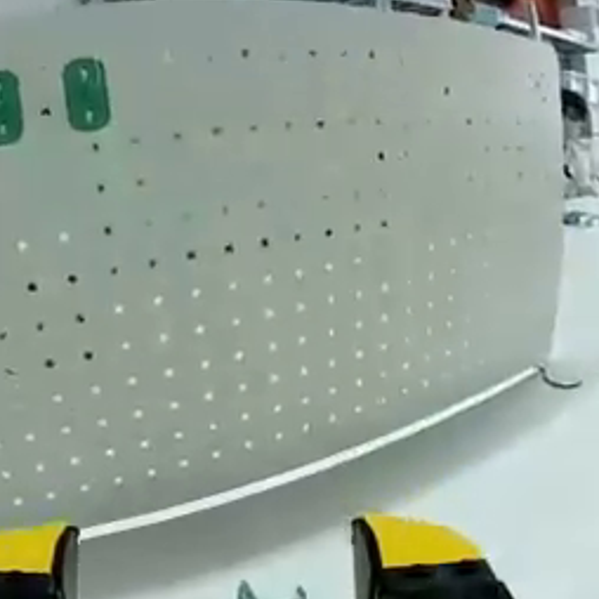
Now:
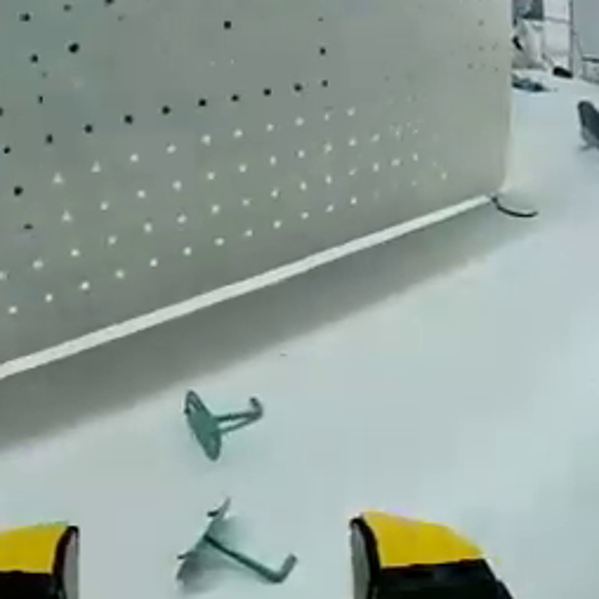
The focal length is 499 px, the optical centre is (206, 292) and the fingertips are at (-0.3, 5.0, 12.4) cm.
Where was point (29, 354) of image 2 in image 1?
[87, 502]
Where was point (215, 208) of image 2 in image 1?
[274, 386]
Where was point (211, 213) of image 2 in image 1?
[269, 386]
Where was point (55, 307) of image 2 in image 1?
[115, 462]
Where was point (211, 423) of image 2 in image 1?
out of view
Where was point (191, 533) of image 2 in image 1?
out of view
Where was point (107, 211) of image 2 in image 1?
[171, 378]
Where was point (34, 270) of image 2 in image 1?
[97, 426]
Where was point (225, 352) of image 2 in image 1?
[278, 536]
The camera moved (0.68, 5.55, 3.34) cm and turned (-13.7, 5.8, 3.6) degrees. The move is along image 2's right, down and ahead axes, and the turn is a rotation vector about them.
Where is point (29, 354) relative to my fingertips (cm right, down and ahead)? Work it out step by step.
Same point in image 1: (87, 502)
Lens distortion: too large to triangulate
Depth by eye ≈ 33.8 cm
Right of the camera ≈ -12.6 cm
Down from the camera ≈ 4.5 cm
Offset = (right, down, depth) - fingertips = (-12.6, 4.5, 33.8) - (-0.3, 5.0, 12.4) = (-12.3, -0.5, 21.4) cm
Between the fingers? no
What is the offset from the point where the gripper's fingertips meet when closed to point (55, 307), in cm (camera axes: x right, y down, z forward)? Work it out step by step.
Same point in image 1: (115, 462)
Lens distortion: too large to triangulate
Depth by eye ≈ 33.3 cm
Right of the camera ≈ -10.4 cm
Down from the camera ≈ 1.1 cm
Offset = (right, down, depth) - fingertips = (-10.4, 1.1, 33.3) - (-0.3, 5.0, 12.4) = (-10.1, -3.9, 20.9) cm
Between the fingers? no
